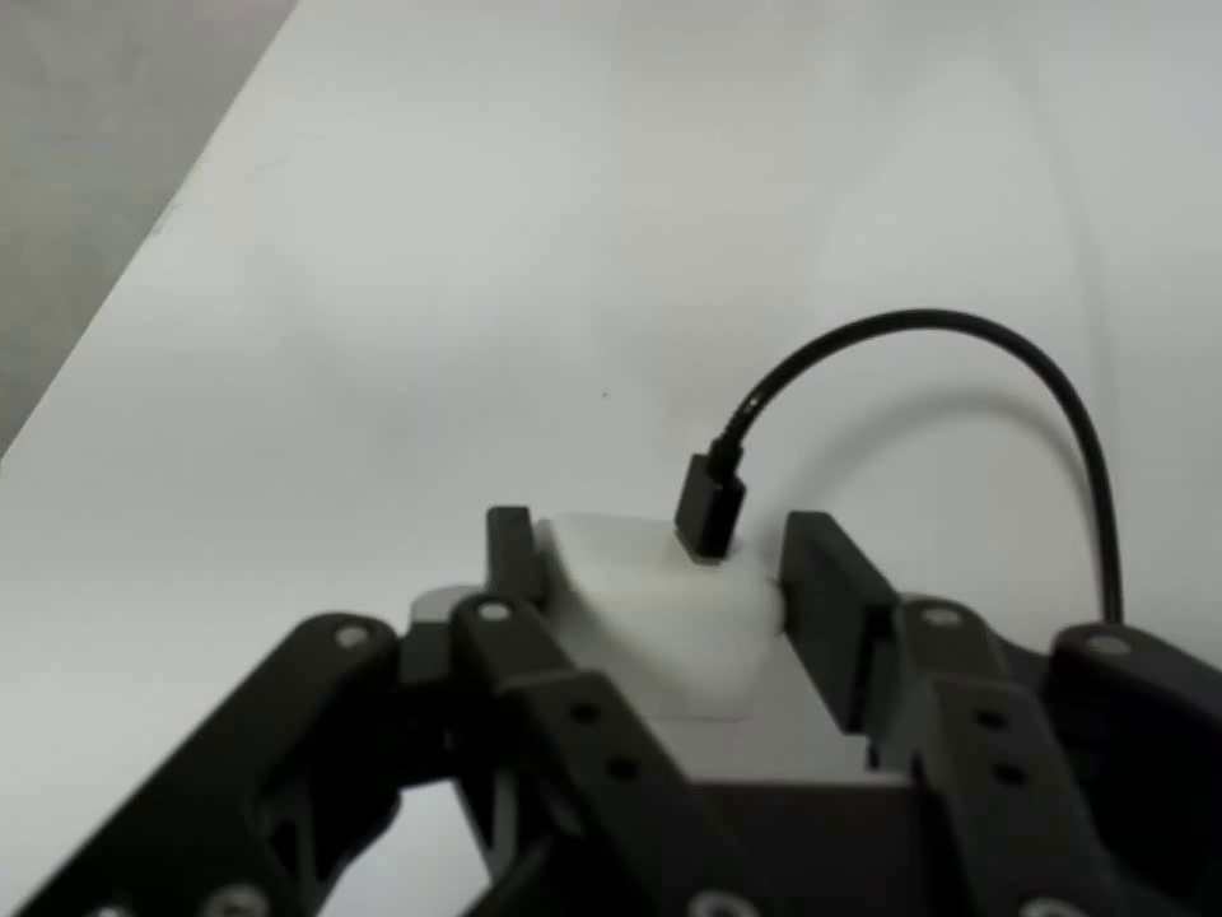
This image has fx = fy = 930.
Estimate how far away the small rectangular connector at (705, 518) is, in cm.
16.6
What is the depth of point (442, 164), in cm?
23.2
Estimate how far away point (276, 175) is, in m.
0.239
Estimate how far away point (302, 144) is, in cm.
23.6
